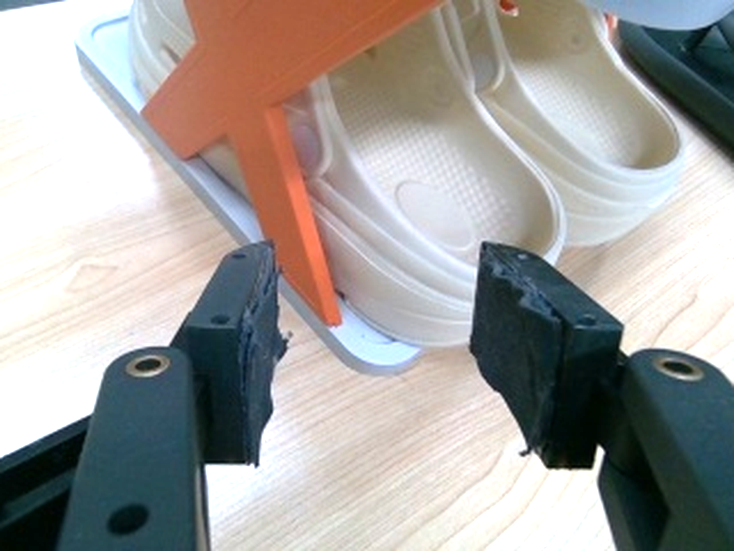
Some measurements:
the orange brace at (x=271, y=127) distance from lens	161 millimeters.
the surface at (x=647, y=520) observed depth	68 millimeters.
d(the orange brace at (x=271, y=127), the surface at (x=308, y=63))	33 millimeters.
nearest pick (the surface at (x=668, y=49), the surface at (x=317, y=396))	The surface at (x=317, y=396).
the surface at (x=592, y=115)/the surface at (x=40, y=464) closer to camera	The surface at (x=40, y=464).
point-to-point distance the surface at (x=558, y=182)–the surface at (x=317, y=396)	139 millimeters.
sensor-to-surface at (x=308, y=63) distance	133 millimeters.
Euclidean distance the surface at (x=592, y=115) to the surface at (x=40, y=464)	280 millimeters.
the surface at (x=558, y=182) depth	225 millimeters.
